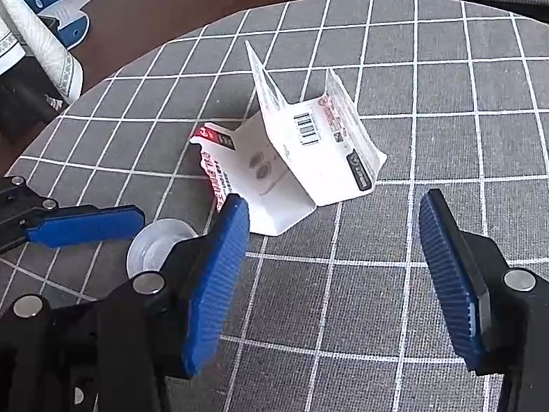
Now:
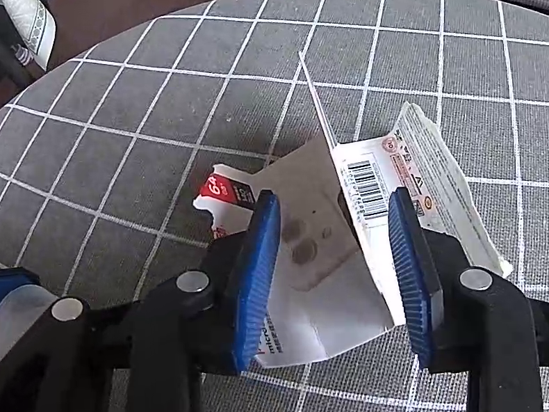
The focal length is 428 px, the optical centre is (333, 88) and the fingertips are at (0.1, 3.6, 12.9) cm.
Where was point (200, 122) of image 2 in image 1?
[200, 110]
